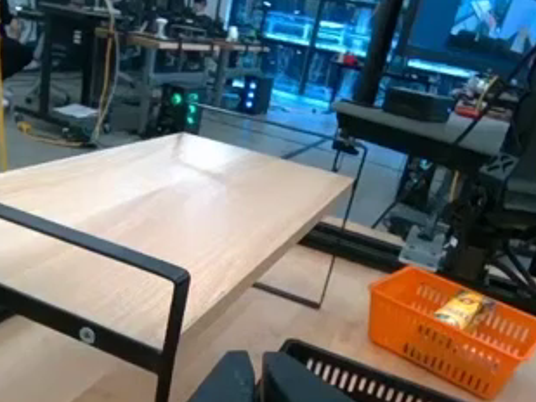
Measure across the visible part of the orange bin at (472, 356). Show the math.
Physical size ≈ 14.9 cm
Edges: (371, 288), (521, 363)
Size in pixels = sqrt((521 - 371)^2 + (363 - 288)^2) = 168 px
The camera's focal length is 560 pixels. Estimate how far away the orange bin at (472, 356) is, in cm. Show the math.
Depth = focal length * physical size / size in pixels = 560 * 14.9 / 168 = 49.7 cm
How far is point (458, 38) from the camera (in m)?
1.157
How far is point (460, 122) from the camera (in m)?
1.219
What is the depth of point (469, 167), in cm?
104.9
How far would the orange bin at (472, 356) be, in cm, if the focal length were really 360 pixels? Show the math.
Depth = focal length * physical size / size in pixels = 360 * 14.9 / 168 = 31.9 cm
